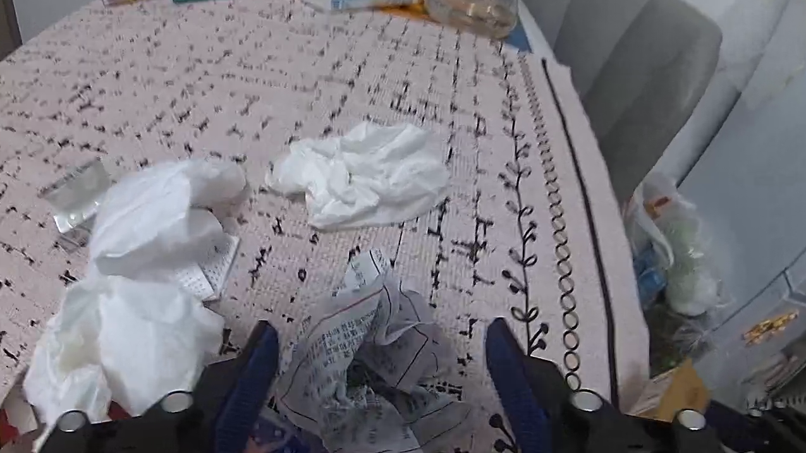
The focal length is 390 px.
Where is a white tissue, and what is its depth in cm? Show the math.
Pixel: (374, 174)
Endpoints: (344, 136), (370, 225)
Size in the image = sqrt((370 - 344)^2 + (225 - 136)^2) = 93 px
Physical size ≈ 4.7 cm
Depth = focal length * physical size / size in the image = 390 * 4.7 / 93 = 19.7 cm
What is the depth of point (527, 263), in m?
0.205
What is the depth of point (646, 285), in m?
0.797
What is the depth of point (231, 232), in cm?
18.5
